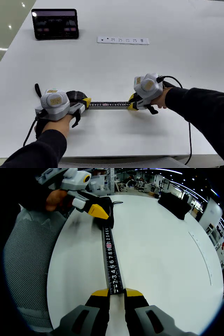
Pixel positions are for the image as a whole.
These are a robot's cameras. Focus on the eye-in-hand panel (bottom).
1. The case at (105, 210) is how far from the camera, in cm? Number only.
17
2. How much farther off is the spot at pixel (80, 231) than the blade at (112, 262), in cm? Number only.
7
3. How far back from the lens is the spot at pixel (159, 218), in cm? Number only.
25
4. How far is the spot at pixel (62, 275) from me, looking through this camera, in cm? Number only.
14
5. Which is nearer to us in this shot, the spot at pixel (75, 306) or the spot at pixel (95, 236)?
spot at pixel (75, 306)
6. Distance between the blade at (112, 262) and the spot at pixel (95, 236) please
Give it in cm. Number only.
10
7. what is distance between the case at (105, 210) and the spot at pixel (75, 306)
Give it in cm. Number only.
23
8. Camera-to-spot at pixel (86, 246) range, in cm? Number only.
18
